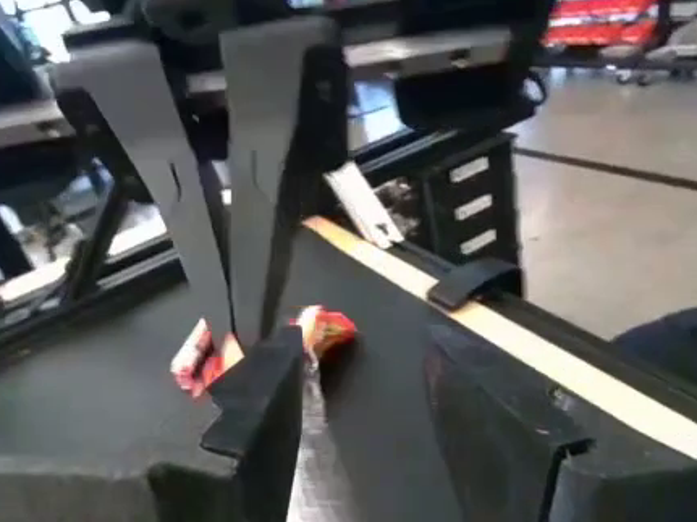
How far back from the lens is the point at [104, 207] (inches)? Approximately 15.7 inches.
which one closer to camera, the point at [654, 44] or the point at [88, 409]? The point at [88, 409].
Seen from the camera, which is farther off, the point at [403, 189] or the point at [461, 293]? The point at [403, 189].
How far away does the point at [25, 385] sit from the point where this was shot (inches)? Approximately 14.2 inches.
